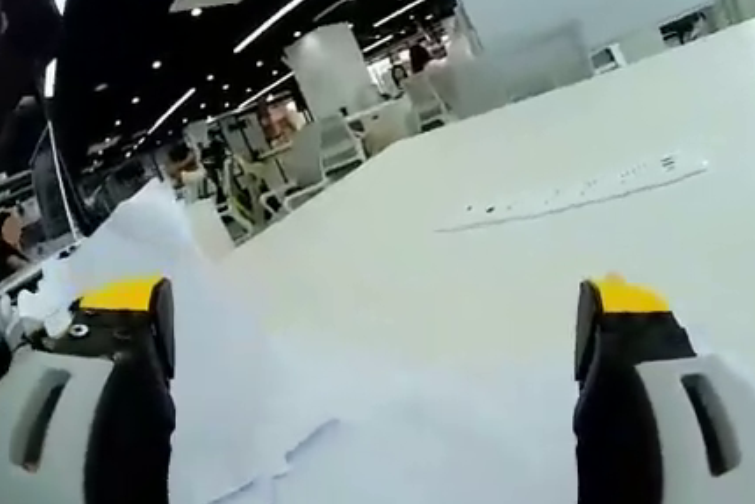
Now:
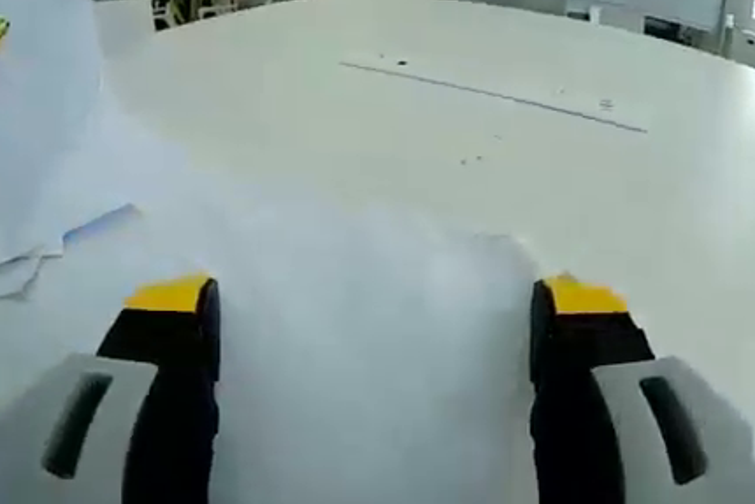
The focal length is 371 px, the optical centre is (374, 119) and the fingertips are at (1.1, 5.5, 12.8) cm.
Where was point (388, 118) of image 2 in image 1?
[505, 270]
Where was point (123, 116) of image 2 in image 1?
[272, 341]
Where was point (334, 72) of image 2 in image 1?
[434, 242]
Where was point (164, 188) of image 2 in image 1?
[356, 397]
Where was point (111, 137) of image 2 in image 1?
[281, 359]
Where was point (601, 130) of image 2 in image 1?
[673, 192]
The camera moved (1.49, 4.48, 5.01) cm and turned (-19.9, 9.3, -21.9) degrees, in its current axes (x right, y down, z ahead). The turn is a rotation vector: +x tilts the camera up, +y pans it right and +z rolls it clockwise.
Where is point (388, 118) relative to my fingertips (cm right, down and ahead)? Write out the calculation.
In image 1: (505, 270)
Lens distortion: too large to triangulate
Estimated depth ≈ 25.6 cm
Right of the camera = (x − centre x) × depth ÷ focal length = (388 − 374) × 25.6 ÷ 371 = 1.0 cm
Down from the camera = (y − centre y) × depth ÷ focal length = (118 − 119) × 25.6 ÷ 371 = -0.1 cm
Offset = (right, down, depth) − fingertips = (1.0, -0.1, 25.6) − (1.1, 5.5, 12.8) = (-0.1, -5.6, 12.8) cm
If I closed now, would that point be between the fingertips? no
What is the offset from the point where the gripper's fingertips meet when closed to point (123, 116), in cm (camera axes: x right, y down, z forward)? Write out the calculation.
In image 1: (272, 341)
Lens distortion: too large to triangulate
Estimated depth ≈ 26.1 cm
Right of the camera ≈ -21.2 cm
Down from the camera ≈ -0.2 cm
Offset = (right, down, depth) − fingertips = (-21.2, -0.2, 26.1) − (1.1, 5.5, 12.8) = (-22.3, -5.7, 13.3) cm
If I closed now, would that point be between the fingertips? no
